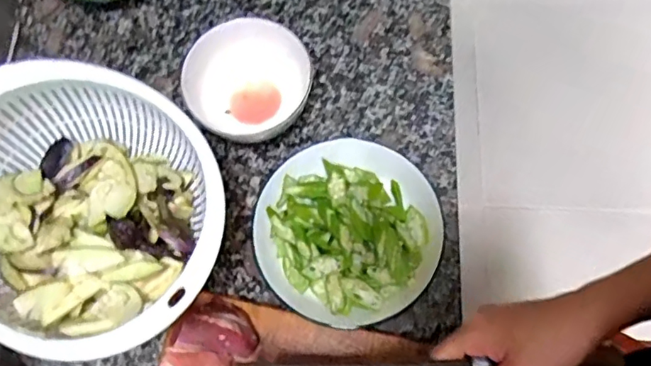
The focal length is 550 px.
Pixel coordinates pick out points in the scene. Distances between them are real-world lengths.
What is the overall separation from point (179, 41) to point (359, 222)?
11.58 inches

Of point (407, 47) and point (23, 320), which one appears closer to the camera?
point (23, 320)

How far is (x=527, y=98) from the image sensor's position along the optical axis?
155.9cm

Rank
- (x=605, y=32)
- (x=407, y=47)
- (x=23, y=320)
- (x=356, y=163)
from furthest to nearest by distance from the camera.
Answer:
(x=605, y=32) → (x=407, y=47) → (x=356, y=163) → (x=23, y=320)

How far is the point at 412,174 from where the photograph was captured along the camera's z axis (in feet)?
1.725

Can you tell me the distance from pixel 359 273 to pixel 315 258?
4.1 cm

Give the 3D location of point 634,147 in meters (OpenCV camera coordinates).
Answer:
(0.891, -0.101, 1.578)

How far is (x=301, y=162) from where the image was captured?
0.540m

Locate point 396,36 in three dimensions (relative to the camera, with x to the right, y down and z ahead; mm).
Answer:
(78, -161, 603)

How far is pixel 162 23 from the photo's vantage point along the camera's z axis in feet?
2.011

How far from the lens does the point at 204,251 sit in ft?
1.415

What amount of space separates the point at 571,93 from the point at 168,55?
4.274ft

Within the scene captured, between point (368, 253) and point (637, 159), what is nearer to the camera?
point (368, 253)

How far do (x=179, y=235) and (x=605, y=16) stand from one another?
1437 mm

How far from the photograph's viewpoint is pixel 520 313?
374 mm

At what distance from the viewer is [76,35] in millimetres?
614

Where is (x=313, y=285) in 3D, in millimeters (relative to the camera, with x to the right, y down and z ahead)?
(-11, 95, 507)

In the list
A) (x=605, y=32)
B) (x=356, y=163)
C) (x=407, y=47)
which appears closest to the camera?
(x=356, y=163)

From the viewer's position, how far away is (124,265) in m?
0.464

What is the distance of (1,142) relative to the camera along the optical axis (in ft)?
1.674

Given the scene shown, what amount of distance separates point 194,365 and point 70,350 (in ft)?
0.310

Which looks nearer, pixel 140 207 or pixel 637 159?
pixel 140 207

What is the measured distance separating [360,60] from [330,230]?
0.208m
